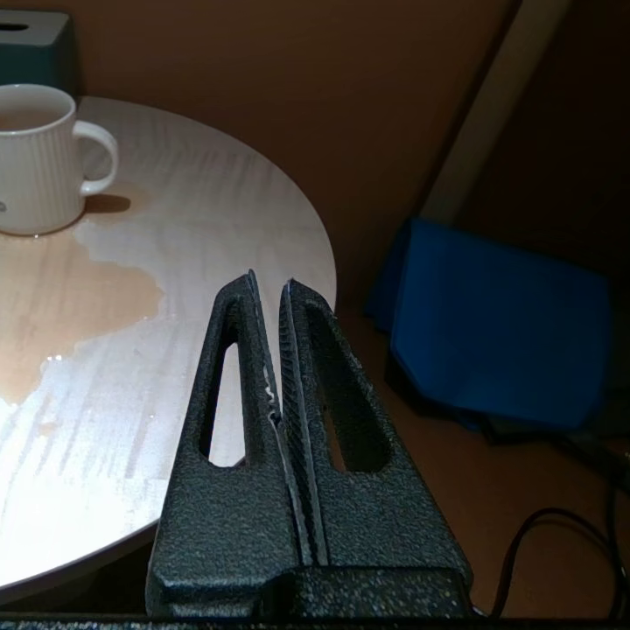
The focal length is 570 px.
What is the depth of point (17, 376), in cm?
36.5
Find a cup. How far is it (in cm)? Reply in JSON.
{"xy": [21, 132], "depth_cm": 41.0}
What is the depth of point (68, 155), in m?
0.447
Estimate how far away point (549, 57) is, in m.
0.615
